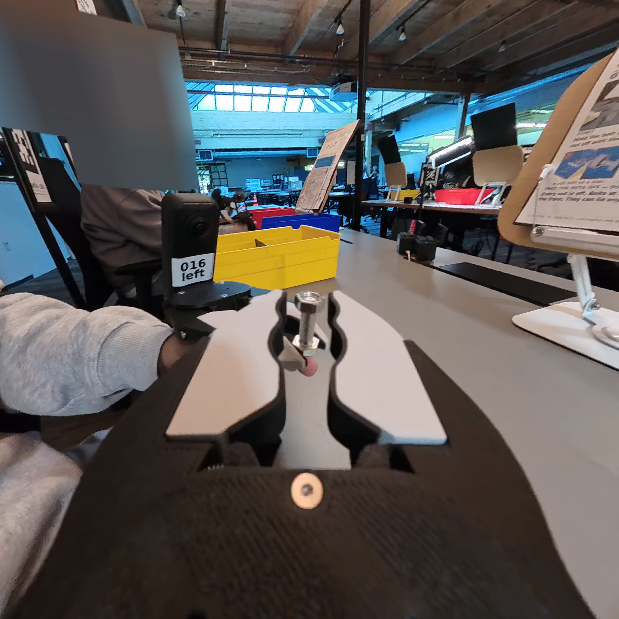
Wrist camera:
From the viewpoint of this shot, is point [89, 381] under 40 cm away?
Yes
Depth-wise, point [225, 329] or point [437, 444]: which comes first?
Point [437, 444]
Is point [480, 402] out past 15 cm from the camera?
Yes
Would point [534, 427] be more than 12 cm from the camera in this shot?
Yes
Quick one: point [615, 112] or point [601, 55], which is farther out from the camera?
Point [601, 55]
